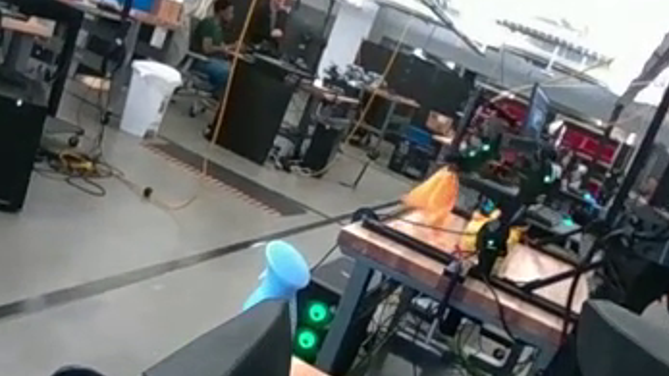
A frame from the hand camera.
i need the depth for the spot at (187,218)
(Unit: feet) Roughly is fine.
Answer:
14 ft.
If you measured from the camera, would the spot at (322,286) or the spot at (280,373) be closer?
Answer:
The spot at (280,373).
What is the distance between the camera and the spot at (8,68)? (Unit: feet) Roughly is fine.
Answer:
12 ft.
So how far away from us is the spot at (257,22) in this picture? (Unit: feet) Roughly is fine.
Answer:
19 ft.
